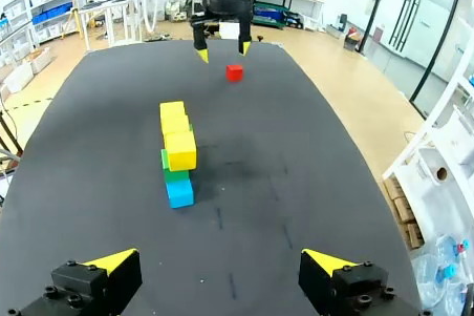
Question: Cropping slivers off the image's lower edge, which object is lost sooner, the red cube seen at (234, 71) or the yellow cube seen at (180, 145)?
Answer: the yellow cube

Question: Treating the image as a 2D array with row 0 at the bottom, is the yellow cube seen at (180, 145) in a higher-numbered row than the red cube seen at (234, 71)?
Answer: no

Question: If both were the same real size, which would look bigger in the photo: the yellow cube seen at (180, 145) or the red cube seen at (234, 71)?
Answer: the yellow cube

